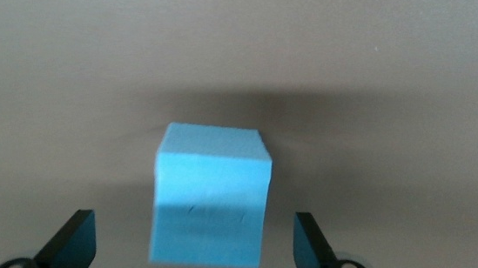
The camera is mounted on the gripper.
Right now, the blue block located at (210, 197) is 0.7 in from the gripper tips.
